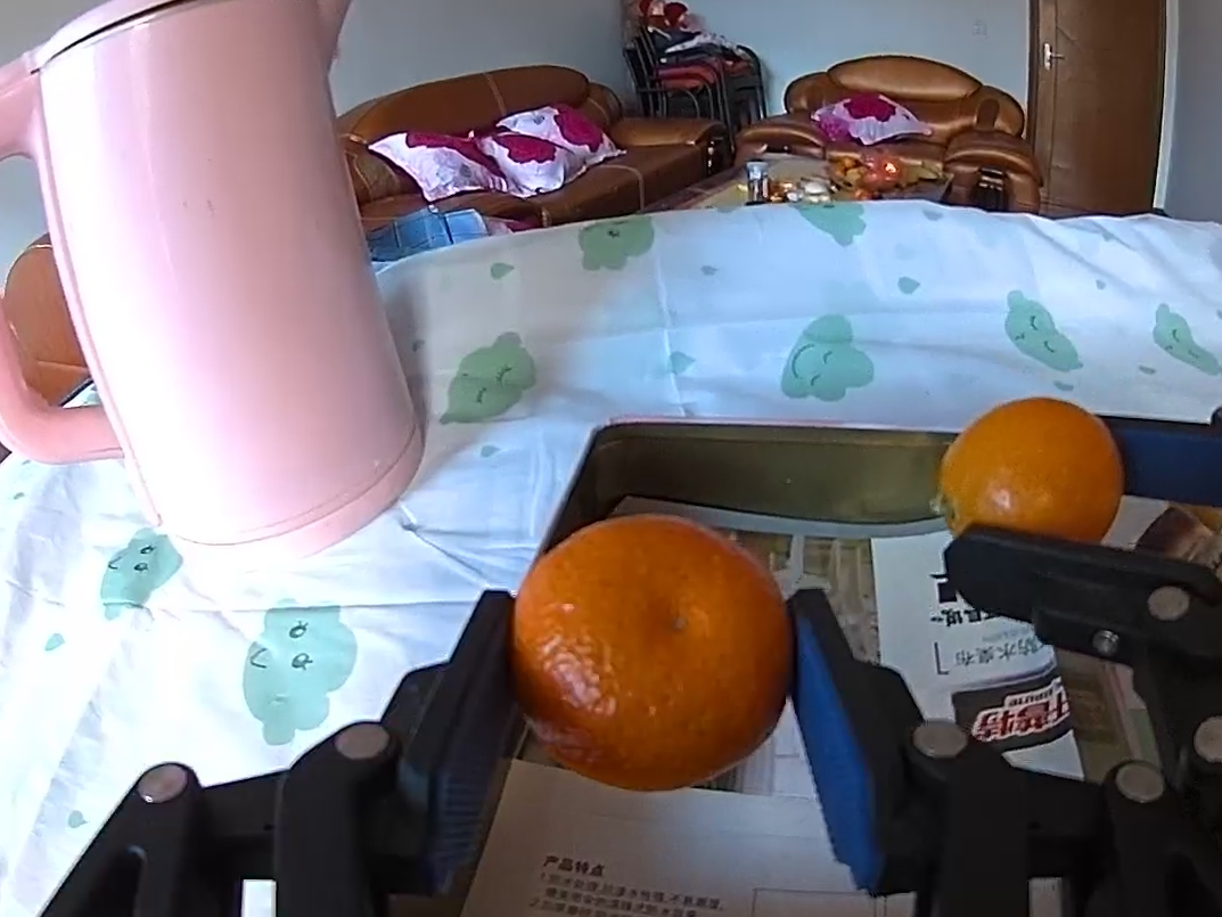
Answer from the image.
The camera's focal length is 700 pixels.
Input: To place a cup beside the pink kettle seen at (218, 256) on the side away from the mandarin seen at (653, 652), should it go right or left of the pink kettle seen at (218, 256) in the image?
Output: Left
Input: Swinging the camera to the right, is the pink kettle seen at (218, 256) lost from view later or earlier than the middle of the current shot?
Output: Earlier
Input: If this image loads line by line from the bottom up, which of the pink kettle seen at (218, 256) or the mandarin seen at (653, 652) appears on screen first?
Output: The mandarin
